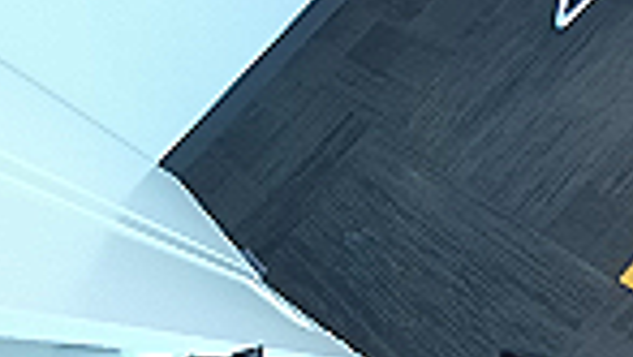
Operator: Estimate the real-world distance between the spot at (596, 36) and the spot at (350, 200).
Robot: Estimated: 80.1 cm.
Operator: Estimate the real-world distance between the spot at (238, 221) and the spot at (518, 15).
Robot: Estimated: 106.5 cm.
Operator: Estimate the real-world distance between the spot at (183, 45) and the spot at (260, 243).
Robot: Estimated: 67.5 cm.
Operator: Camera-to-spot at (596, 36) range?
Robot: Somewhere near 100.9 cm.
